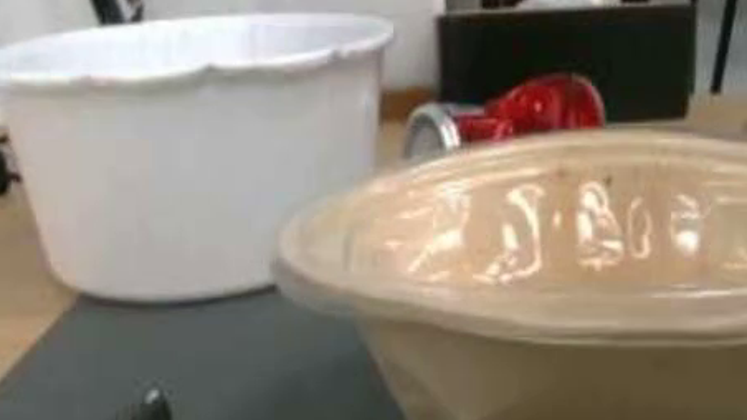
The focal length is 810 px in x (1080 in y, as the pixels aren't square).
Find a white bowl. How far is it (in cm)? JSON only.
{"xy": [171, 139], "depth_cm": 37.4}
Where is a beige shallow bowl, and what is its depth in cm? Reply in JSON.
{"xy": [607, 308], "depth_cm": 19.5}
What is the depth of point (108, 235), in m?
0.40
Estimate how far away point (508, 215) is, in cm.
31.1
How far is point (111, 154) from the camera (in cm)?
37.9
